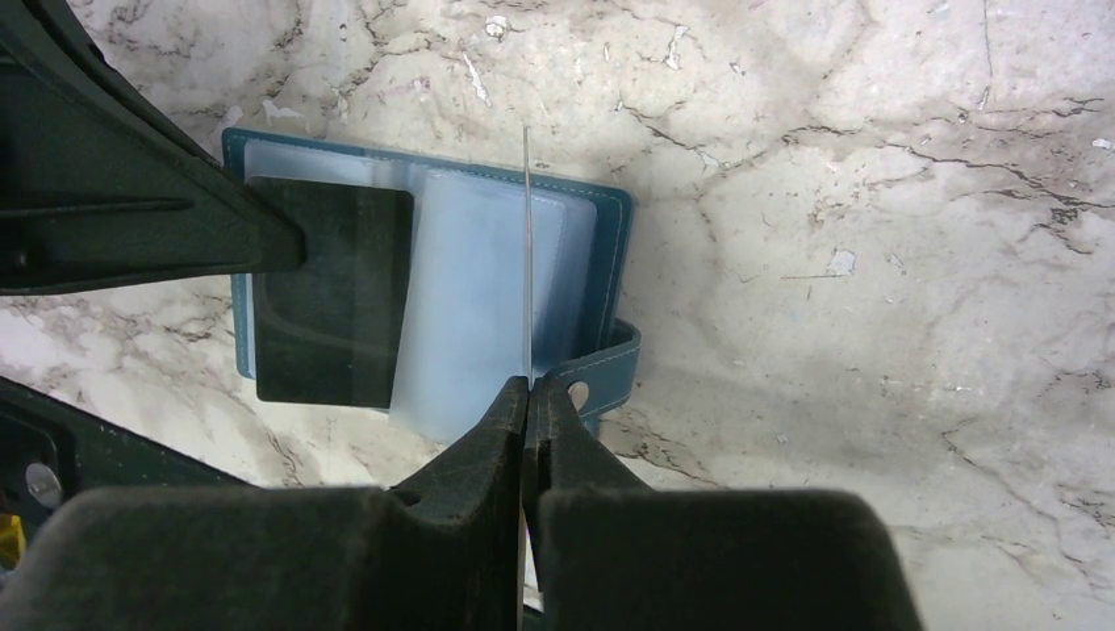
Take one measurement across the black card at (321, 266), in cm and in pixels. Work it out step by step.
Physical size ~ 8.5 cm
Endpoints: (309, 402), (329, 182)
Size in pixels = sqrt((329 - 309)**2 + (402 - 182)**2) = 221 px
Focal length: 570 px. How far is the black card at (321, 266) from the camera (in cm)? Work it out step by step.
Distance from the camera = focal length * physical size / size in pixels = 570 * 8.5 / 221 = 21.9 cm
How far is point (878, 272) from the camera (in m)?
0.162
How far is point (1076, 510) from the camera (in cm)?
15.9
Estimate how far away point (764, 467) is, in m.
0.187
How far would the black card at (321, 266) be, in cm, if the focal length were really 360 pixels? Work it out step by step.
Distance from the camera = focal length * physical size / size in pixels = 360 * 8.5 / 221 = 13.8 cm
